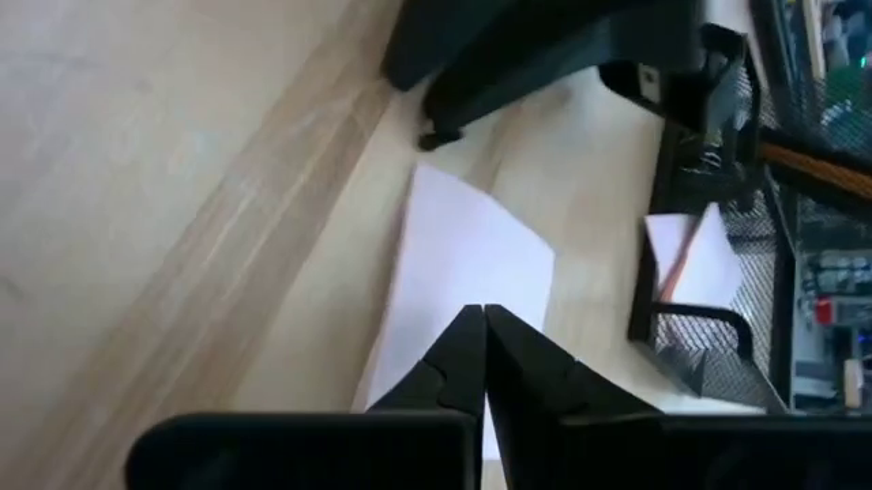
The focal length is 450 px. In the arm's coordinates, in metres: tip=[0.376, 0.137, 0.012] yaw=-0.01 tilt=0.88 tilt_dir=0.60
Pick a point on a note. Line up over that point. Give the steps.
Note: at (463, 266)
Going straight down, the gripper lands at: (412, 317)
Offset right in the image ~ 0.022 m
Offset up in the image ~ 0.015 m
Image right, in the arm's axes = (cos(yaw), sin(yaw)) = (cos(-0.01), sin(-0.01)) = (1.000, -0.010)
Image up, in the arm's axes = (-sin(yaw), cos(yaw)) = (0.010, 1.000)
Move = offset right * image right + offset up * image up = 0.022 * (1.000, -0.010) + 0.015 * (0.010, 1.000) = (0.022, 0.015) m
Goal = tip + move = (0.376, 0.137) + (0.022, 0.015) = (0.398, 0.152) m
Length of the move = sqrt(0.022**2 + 0.015**2) = 0.027 m
Lined up to begin with (within 0.02 m)? 0.027 >= 0.02, so no
